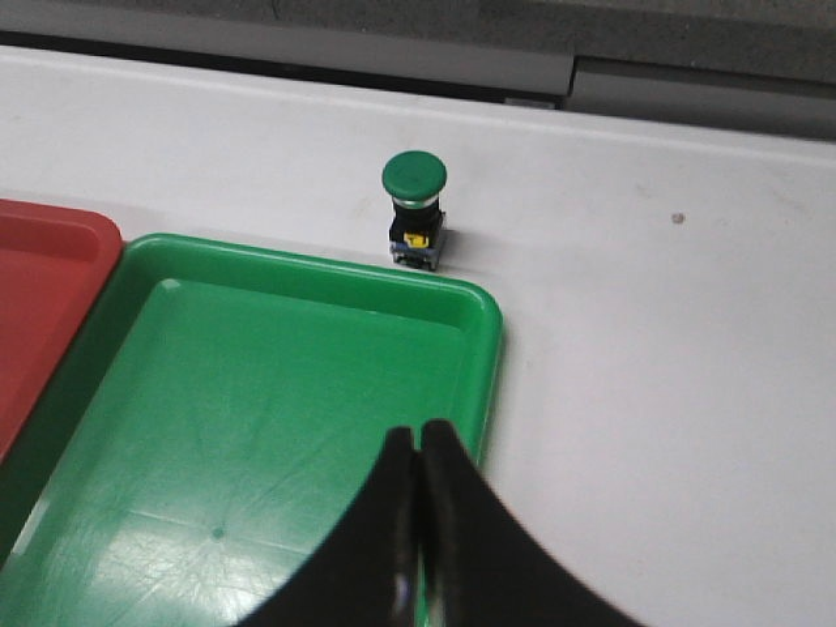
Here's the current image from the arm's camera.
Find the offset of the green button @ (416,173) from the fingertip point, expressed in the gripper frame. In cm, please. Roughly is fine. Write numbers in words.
Left zero centimetres, up one centimetre, forward twenty-eight centimetres
